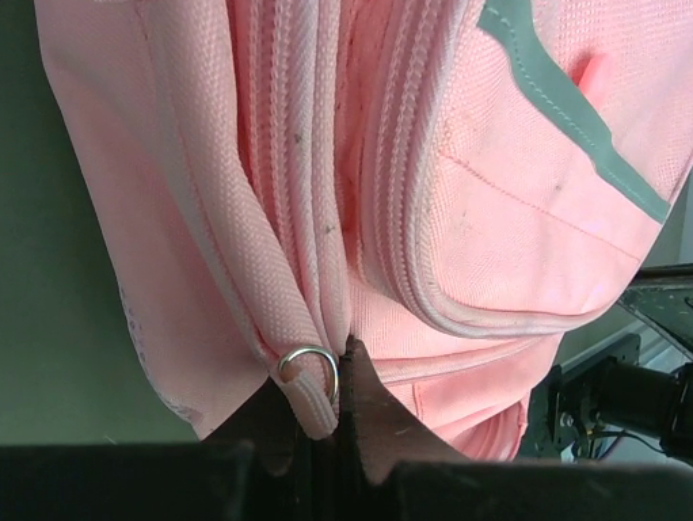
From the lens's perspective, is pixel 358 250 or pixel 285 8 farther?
pixel 358 250

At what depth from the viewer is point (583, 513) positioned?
0.031 metres

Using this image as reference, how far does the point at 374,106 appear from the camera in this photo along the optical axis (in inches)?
4.50

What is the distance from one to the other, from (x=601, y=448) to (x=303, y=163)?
1.835 feet

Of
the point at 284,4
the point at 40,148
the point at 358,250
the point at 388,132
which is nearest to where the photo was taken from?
the point at 284,4

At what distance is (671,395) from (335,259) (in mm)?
472

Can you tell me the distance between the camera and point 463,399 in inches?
9.48

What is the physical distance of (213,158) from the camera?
0.303ft

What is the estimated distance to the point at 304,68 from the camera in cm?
9.5

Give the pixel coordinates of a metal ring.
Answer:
[308, 360]

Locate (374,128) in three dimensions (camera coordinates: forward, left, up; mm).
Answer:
(116, -6, 29)

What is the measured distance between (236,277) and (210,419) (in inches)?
2.63

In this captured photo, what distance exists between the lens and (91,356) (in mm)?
191

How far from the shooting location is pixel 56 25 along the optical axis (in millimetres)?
128

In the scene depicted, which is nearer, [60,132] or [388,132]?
[388,132]

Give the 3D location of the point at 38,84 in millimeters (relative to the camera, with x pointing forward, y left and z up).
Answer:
(167, 99, 57)

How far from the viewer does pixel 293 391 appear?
0.098 meters
